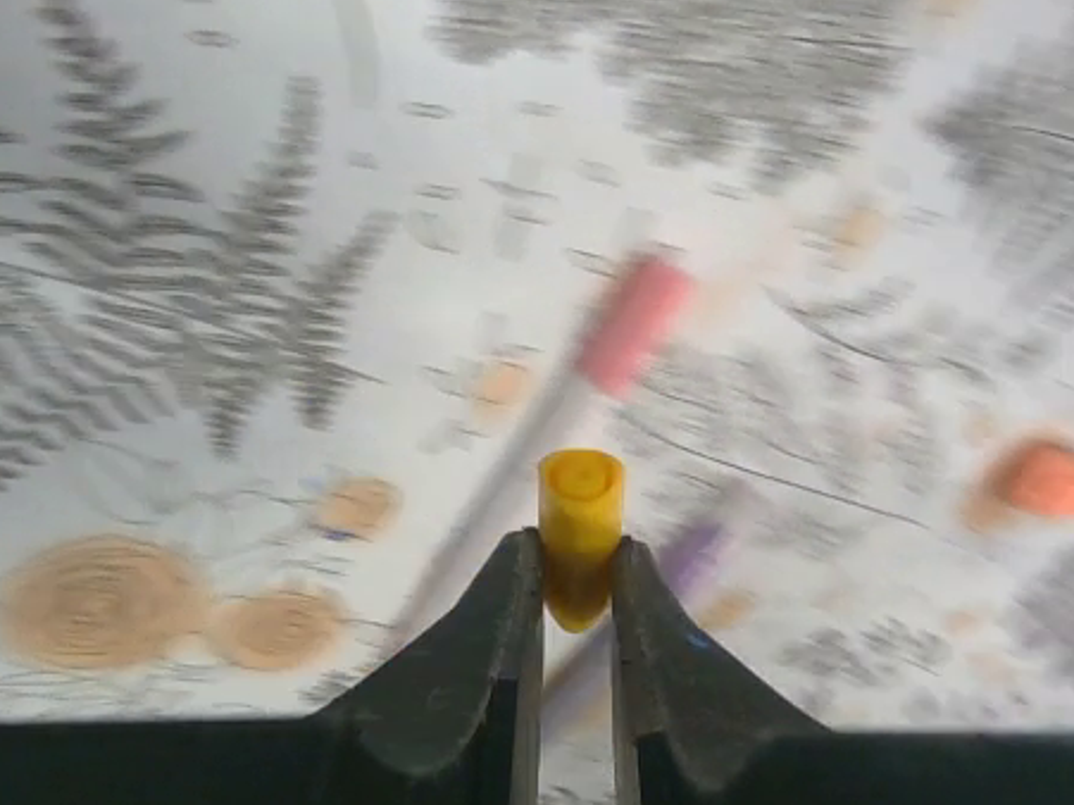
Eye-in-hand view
Suppose scene points in front of the lens get negative z values. Which object's z is the maximum of the two, the yellow cap at (579, 479) or the pale-barrelled purple marker pen at (689, 558)?
the yellow cap

Measuring distance in pixels from the image's bottom edge, which of the white-pink pen at (653, 294) or the pale-barrelled purple marker pen at (689, 558) is closer?
the pale-barrelled purple marker pen

Pushing a blind up over this picture from the bottom, which disappears first: the yellow cap at (579, 479) or the white-pink pen at (653, 294)?
the yellow cap

